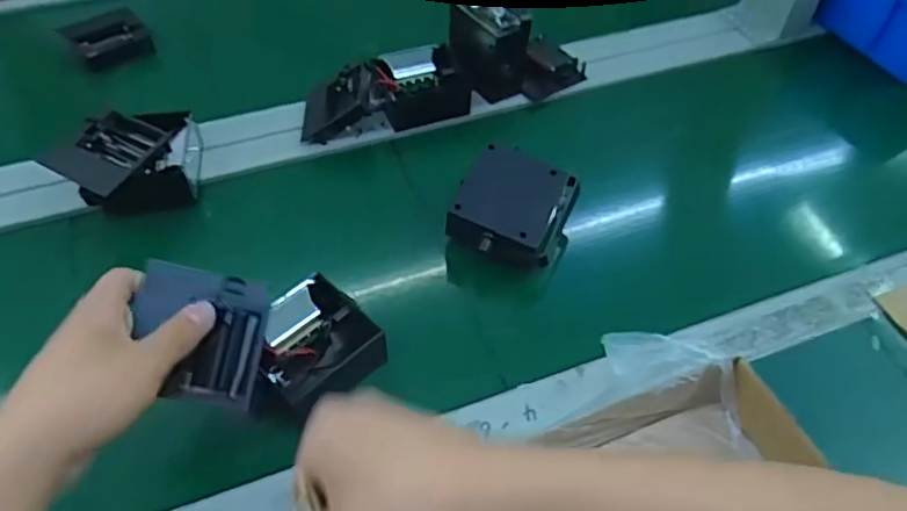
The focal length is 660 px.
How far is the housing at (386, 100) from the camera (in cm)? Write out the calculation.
Edge pixels: (301, 127), (471, 85)
True size ≈ 17.7 cm
Apparent size = √((471 − 301)² + (127 − 85)²) = 175 px
Depth = focal length × true size ÷ apparent size = 660 × 17.7 ÷ 175 = 66.8 cm
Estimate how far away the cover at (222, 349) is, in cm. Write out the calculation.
Edge pixels: (198, 268), (198, 400)
True size ≈ 8.3 cm
Apparent size = 400 − 268 = 132 px
Depth = focal length × true size ÷ apparent size = 660 × 8.3 ÷ 132 = 41.5 cm
